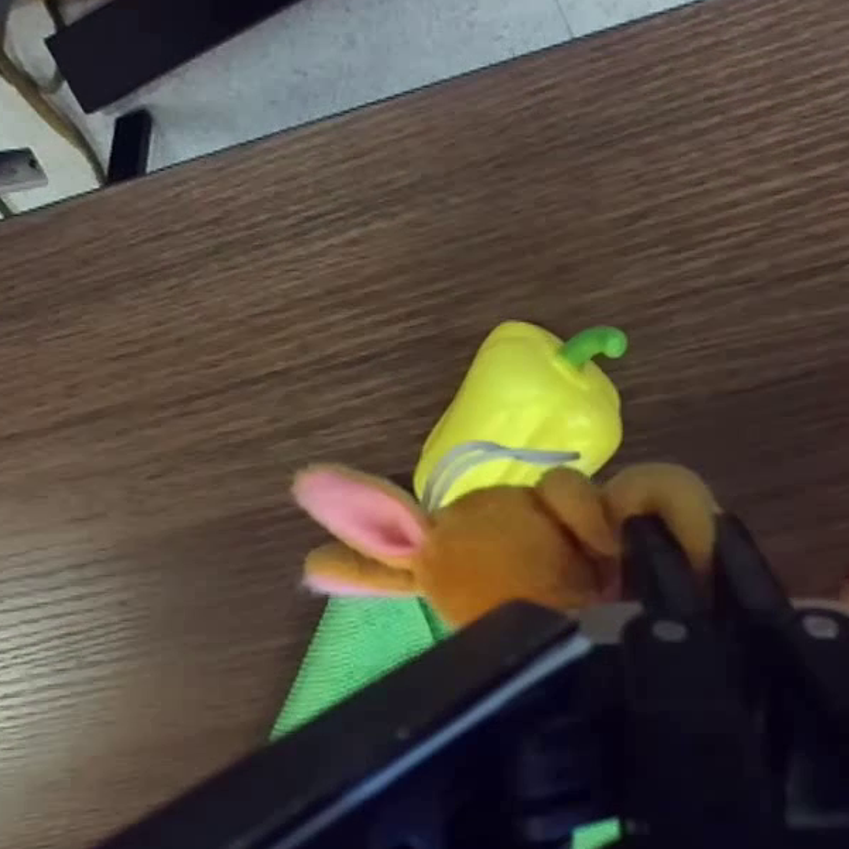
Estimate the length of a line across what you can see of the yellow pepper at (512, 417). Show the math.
Real size ≈ 4.9 cm
Edge pixels: (445, 413), (621, 424)
Size in pixels = √((621 − 445)² + (424 − 413)²) = 176 px
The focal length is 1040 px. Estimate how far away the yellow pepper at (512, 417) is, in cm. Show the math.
Distance from the camera = focal length × real size ÷ size in pixels = 1040 × 4.9 ÷ 176 = 29.0 cm
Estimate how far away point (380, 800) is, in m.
0.096
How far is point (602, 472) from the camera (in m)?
0.315
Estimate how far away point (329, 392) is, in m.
0.314
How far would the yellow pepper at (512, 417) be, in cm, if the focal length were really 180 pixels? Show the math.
Distance from the camera = focal length × real size ÷ size in pixels = 180 × 4.9 ÷ 176 = 5.0 cm
